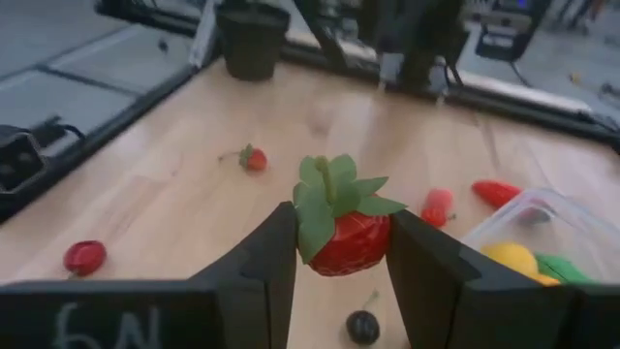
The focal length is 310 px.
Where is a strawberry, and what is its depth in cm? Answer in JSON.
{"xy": [343, 212], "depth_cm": 9.0}
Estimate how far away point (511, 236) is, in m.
0.343
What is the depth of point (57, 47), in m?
2.193
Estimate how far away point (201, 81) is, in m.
0.496
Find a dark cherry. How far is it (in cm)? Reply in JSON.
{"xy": [362, 324], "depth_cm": 22.8}
